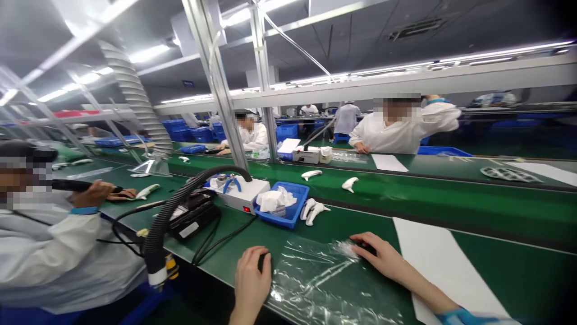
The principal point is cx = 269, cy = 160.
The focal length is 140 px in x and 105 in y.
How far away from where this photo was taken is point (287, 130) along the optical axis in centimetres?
336.0

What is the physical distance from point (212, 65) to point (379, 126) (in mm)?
1062

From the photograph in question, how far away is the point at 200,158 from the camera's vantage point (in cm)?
119.1

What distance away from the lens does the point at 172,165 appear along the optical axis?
1.153m

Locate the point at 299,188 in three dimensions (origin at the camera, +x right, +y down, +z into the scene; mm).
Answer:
(121, 153, 570)

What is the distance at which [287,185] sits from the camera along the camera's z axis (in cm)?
58.7

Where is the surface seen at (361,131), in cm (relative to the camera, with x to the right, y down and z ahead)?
(71.9, -29.8, 109.1)

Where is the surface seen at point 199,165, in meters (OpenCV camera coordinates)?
(-0.578, 0.056, 1.161)

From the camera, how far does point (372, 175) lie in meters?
1.066

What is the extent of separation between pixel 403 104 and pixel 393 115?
0.083 meters

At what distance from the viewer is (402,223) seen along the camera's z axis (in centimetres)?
41.8

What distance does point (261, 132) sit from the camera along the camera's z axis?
53.13 inches

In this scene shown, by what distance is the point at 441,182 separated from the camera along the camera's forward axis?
0.753 m

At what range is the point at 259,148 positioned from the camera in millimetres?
1093
